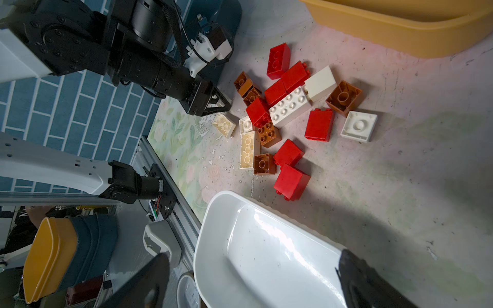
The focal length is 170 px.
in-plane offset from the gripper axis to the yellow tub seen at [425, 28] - right: 15.6 cm, then up: 11.6 cm
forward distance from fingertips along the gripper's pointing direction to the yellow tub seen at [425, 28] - 12.5 cm
